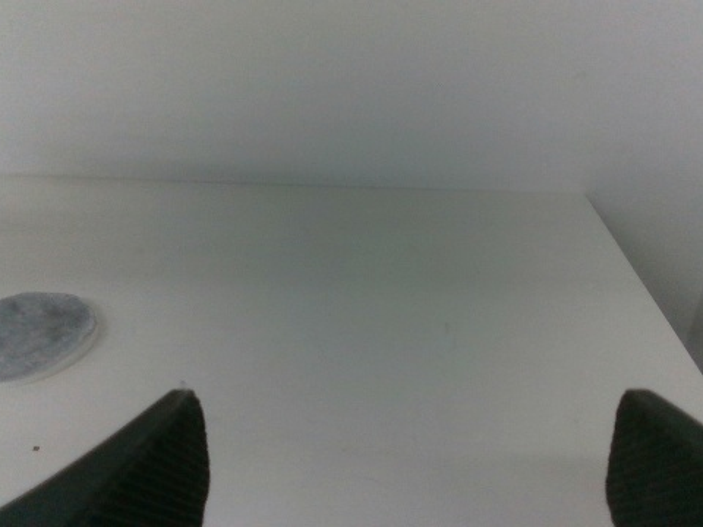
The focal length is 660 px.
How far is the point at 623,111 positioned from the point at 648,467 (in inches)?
22.47

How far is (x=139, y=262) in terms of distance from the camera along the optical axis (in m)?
0.505

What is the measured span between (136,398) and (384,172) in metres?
0.353

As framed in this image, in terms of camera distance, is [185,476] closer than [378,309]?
Yes

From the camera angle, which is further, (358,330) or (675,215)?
(675,215)

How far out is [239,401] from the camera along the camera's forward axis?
367 mm

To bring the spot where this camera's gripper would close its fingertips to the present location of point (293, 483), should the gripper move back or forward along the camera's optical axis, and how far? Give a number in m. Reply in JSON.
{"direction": "forward", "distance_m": 0.198}

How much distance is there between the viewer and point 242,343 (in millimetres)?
417

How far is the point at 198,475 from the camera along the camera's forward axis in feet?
0.373

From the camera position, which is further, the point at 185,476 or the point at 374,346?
the point at 374,346

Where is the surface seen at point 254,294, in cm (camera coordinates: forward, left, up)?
(46.8, 6.9, -2.2)

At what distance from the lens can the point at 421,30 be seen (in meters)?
0.573

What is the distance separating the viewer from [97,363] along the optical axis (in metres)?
0.394

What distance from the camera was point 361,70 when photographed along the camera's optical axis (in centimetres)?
59.2

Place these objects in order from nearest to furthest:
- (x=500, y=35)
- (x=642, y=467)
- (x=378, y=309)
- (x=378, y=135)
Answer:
(x=642, y=467) → (x=378, y=309) → (x=500, y=35) → (x=378, y=135)

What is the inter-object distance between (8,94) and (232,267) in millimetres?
289

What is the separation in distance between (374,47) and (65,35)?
0.876 feet

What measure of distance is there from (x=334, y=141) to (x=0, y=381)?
1.181 feet

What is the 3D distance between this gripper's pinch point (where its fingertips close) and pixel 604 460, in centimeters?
25.7

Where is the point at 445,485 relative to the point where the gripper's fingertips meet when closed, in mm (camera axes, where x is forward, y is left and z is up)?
(201, -36, -75)

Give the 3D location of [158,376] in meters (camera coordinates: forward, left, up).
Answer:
(0.385, 0.111, -0.066)

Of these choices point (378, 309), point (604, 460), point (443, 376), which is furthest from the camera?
point (378, 309)

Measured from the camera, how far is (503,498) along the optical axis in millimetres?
313

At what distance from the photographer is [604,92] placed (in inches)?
23.56

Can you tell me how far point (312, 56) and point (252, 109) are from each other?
0.074 m

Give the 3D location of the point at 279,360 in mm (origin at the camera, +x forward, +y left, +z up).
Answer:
(401, 44, -59)

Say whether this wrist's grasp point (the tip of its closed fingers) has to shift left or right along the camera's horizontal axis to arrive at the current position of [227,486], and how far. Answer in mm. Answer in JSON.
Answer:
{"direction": "left", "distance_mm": 68}
